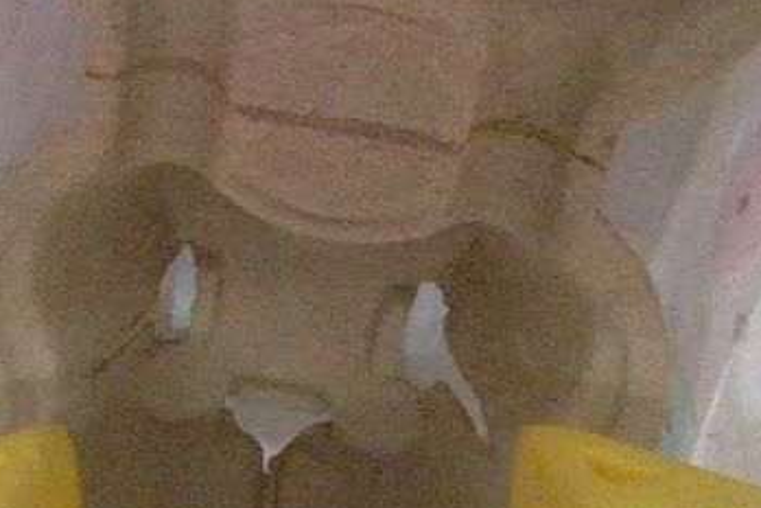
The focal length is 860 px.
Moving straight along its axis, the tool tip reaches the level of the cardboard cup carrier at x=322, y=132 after 3.3 cm.
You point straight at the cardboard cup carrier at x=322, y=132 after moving 0.4 cm to the right and 2.6 cm up.
